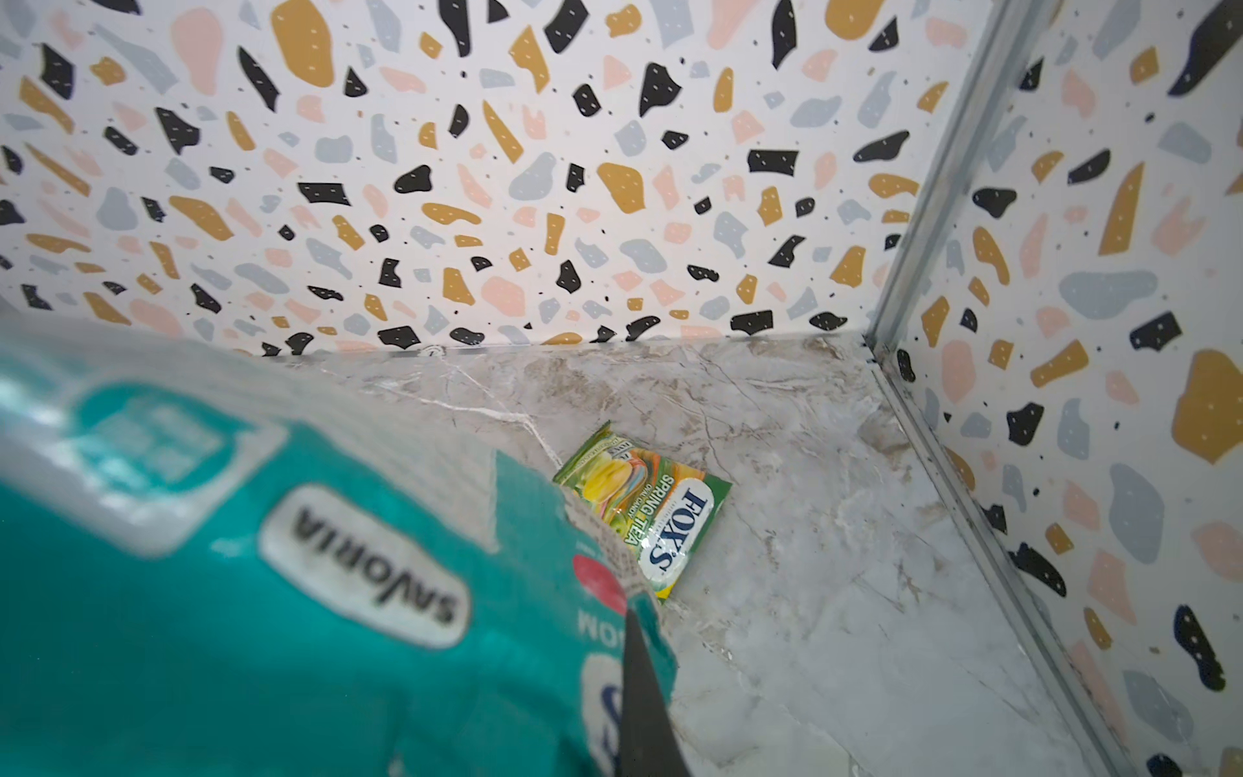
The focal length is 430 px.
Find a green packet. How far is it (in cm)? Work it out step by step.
Pixel: (653, 497)
Edge pixels: (565, 464), (698, 542)
Apparent size = sqrt((698 - 565)^2 + (542 - 464)^2) = 154 px
True size: about 14.0 cm
Distance from the camera = focal length * true size / apparent size = 430 * 14.0 / 154 = 39.1 cm
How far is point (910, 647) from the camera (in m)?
0.32
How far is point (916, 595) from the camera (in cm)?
34.3
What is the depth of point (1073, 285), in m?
0.34
